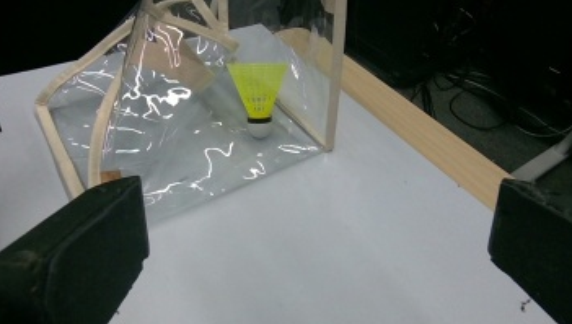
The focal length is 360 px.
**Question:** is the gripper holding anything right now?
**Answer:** No, the jaws are open and nothing is between them.

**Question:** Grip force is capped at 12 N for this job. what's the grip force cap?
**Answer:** The grip force cap is 12 N.

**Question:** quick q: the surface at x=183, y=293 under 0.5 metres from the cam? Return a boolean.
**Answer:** True

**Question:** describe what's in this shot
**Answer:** Two dark gripper jaws are open over a white table, with a clear plastic bag with beige trim and a yellow shuttlecock further back, and some dark cables off to the right.

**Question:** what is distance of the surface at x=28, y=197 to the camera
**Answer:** 0.312 metres.

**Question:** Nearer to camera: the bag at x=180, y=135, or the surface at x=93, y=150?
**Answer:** The surface at x=93, y=150.

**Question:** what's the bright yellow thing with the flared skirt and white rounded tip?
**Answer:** A badminton shuttlecock

